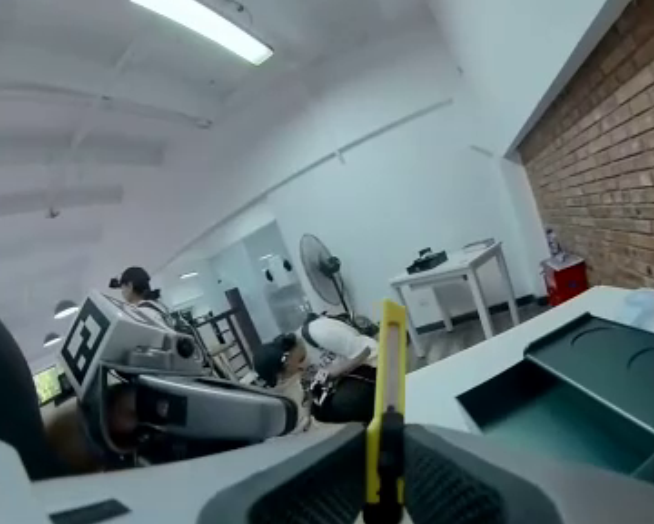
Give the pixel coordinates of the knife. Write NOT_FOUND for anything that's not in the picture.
<386, 403>
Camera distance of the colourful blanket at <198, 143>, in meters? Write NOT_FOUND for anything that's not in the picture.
NOT_FOUND
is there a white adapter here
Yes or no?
no
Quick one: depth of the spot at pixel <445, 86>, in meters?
Maybe 2.15 m.
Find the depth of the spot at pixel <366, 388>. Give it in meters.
Looks like 1.45 m.
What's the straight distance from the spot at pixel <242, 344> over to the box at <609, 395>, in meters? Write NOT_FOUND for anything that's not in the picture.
Just about 3.96 m.
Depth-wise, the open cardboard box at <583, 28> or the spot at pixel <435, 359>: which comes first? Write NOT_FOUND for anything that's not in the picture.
NOT_FOUND
